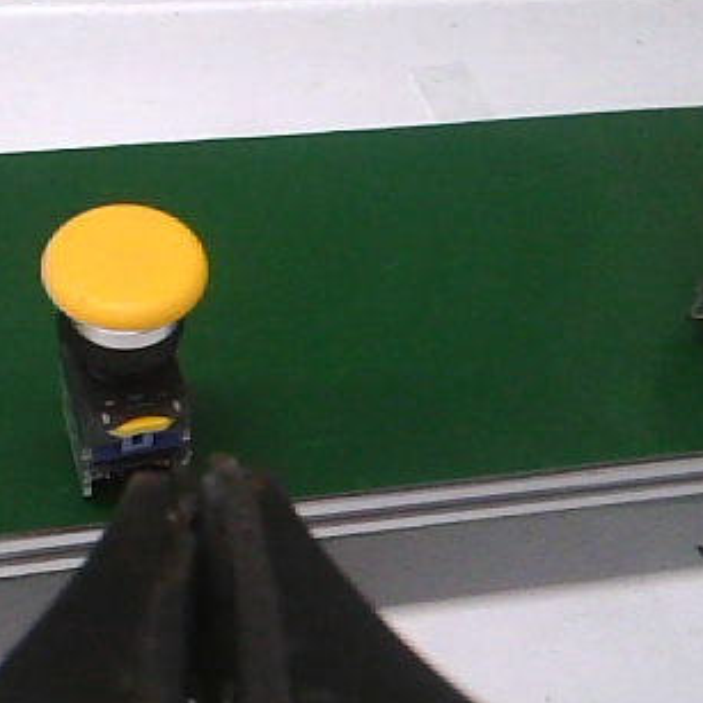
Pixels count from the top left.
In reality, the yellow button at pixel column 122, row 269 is 0.039 metres wide.
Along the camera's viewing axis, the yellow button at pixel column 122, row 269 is 0.262 metres out.
